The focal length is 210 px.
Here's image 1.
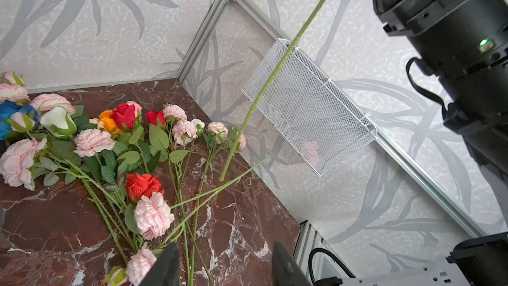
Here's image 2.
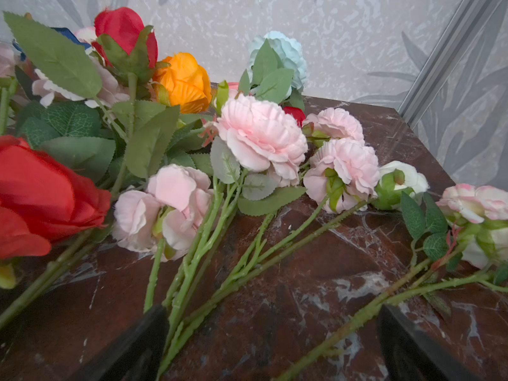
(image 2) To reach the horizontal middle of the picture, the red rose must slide right.
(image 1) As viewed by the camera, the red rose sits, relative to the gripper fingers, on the left.
